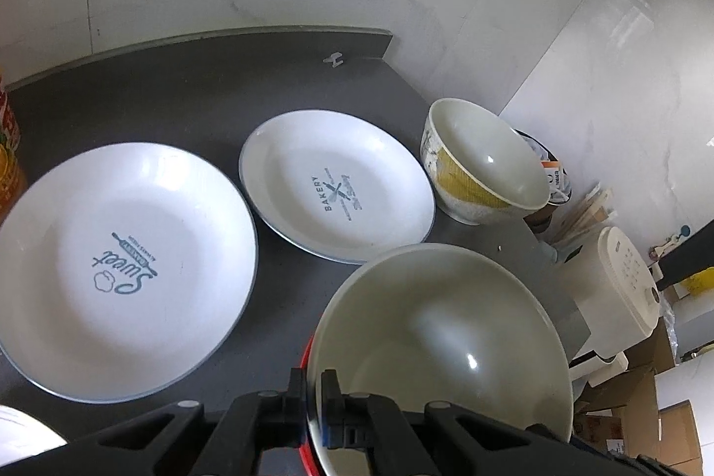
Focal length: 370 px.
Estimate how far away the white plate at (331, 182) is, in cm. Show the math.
Physical span ≈ 17.3 cm
Edge pixels: (247, 139), (427, 234)
Span in the image = √((427 − 247)² + (234 − 139)²) = 204 px
Distance from the camera = focal length × physical span / span in the image = 370 × 17.3 / 204 = 31.4 cm
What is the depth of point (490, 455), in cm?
6.5
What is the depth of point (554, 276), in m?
0.37
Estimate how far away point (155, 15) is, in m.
0.28
